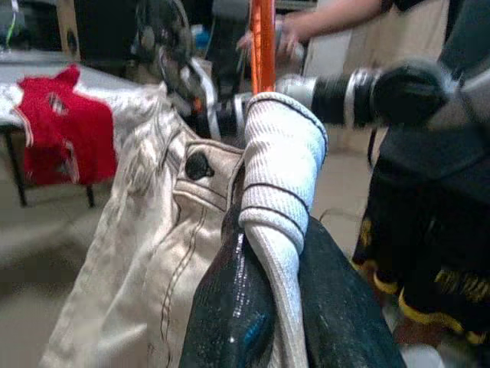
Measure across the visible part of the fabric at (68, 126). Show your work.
Real size: about 20.2 cm
Endpoints: (26, 132), (112, 120)
Apparent size = sqrt((112 - 26)^2 + (132 - 120)^2) = 87 px
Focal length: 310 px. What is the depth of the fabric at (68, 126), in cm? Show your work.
Depth = focal length * real size / apparent size = 310 * 20.2 / 87 = 72.0 cm
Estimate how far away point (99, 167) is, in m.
0.834
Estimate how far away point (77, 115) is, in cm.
77.4
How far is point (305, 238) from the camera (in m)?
0.071
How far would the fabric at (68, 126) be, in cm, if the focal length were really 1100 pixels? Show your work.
Depth = focal length * real size / apparent size = 1100 * 20.2 / 87 = 255.4 cm
